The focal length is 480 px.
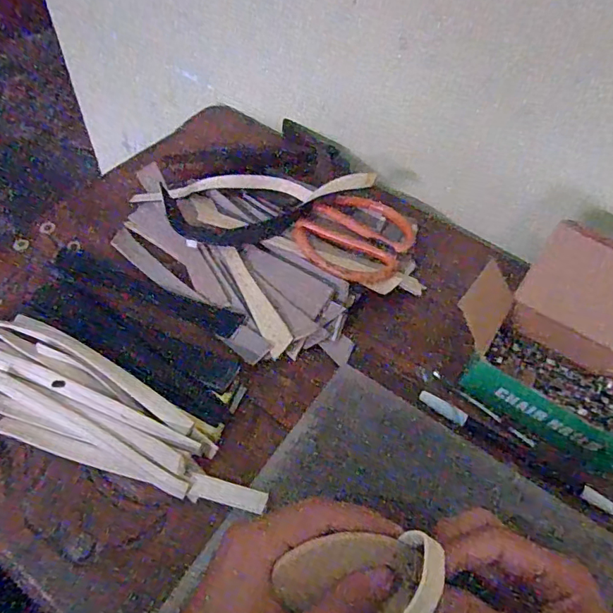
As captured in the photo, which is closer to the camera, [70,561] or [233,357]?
[70,561]

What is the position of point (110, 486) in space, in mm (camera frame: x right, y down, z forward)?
(-133, 121, 320)

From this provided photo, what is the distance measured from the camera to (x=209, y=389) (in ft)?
1.166

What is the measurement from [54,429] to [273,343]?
168 millimetres

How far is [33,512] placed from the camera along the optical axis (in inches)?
12.01

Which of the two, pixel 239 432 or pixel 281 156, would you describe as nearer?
pixel 239 432

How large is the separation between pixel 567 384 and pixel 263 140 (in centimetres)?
37.9

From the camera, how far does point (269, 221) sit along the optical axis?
1.405 feet

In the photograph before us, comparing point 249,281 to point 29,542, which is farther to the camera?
point 249,281

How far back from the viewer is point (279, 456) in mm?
329

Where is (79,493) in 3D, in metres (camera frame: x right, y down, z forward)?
(-0.152, 0.125, 0.316)

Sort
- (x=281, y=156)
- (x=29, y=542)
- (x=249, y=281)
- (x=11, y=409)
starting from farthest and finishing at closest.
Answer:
1. (x=281, y=156)
2. (x=249, y=281)
3. (x=11, y=409)
4. (x=29, y=542)

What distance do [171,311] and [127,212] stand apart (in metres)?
0.126

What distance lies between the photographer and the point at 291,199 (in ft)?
1.437

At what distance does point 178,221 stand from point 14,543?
0.864 feet

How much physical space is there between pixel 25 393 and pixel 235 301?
16.9cm

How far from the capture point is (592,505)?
34.9 centimetres

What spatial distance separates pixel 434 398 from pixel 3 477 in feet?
1.013

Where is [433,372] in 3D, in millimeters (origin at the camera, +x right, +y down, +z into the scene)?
(102, 52, 398)

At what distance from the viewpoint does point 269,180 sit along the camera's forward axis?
44.3 cm

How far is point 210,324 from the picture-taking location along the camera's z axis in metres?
0.386

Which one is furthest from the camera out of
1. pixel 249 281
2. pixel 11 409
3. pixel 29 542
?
pixel 249 281

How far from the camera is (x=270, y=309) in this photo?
0.389 metres
